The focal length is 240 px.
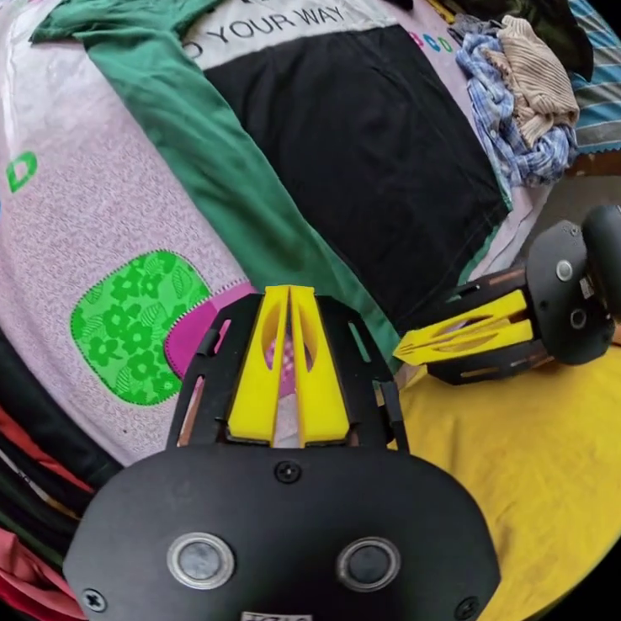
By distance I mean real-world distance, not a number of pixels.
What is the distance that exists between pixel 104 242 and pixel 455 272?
0.343 m

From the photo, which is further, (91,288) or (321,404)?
(91,288)

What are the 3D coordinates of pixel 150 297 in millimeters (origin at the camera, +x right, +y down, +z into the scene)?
(-119, -8, 151)

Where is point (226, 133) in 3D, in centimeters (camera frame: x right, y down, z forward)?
(-5.8, -12.9, 13.5)

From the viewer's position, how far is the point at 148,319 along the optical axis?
0.153 m

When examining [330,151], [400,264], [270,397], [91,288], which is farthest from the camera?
[400,264]

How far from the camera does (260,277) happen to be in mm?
173

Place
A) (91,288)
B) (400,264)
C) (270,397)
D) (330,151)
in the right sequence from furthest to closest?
(400,264), (330,151), (91,288), (270,397)

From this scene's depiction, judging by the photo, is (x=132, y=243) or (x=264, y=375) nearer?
(x=264, y=375)

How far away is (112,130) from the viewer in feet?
0.355

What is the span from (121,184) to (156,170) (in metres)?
0.030

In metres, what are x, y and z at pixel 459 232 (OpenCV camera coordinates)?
(0.182, -0.089, 0.245)

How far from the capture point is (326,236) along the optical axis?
0.626ft

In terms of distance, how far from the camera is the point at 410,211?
21.2 centimetres

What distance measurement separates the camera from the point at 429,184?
0.217m

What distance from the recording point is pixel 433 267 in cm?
23.2

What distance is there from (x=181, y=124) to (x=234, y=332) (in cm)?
16.0

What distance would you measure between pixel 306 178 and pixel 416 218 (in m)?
0.118

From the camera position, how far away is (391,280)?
8.66 inches

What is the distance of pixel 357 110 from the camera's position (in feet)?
0.578

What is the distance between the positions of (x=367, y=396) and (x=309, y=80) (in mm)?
249

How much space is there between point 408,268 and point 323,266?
9.4 centimetres
